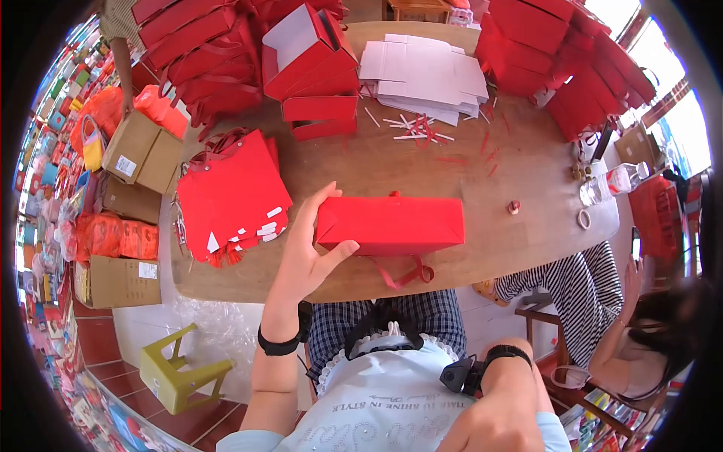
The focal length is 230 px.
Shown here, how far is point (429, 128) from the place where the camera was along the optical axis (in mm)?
433

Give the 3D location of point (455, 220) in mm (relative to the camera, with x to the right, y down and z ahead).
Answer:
(109, -11, 265)

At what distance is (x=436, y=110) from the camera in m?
0.441

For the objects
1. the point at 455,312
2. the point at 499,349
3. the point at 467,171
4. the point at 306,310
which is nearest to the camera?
the point at 499,349

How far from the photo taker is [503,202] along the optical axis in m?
0.407

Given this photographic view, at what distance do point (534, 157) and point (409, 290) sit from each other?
43.5cm

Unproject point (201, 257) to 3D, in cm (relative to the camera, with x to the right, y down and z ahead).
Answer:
(-34.0, 5.9, 39.3)

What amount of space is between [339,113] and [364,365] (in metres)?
0.429

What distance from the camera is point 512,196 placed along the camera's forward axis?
0.407 metres

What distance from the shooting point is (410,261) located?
1.273 feet

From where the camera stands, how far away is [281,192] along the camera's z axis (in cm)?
39.4

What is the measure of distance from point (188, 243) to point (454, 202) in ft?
1.630

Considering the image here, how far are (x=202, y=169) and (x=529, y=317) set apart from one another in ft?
4.791

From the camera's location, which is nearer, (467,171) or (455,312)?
(467,171)

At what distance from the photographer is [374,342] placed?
46.0 cm

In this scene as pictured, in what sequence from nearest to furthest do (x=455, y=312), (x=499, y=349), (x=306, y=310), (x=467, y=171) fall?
(x=499, y=349)
(x=306, y=310)
(x=467, y=171)
(x=455, y=312)

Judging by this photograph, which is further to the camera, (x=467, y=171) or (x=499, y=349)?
(x=467, y=171)

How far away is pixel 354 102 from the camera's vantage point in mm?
357

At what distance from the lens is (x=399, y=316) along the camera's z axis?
1.857ft

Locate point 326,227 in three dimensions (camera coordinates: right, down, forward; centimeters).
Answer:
(-4.4, -0.1, 26.9)

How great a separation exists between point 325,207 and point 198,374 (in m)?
1.116

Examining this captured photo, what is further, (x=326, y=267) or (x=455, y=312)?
(x=455, y=312)

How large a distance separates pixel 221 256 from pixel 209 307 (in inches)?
38.13
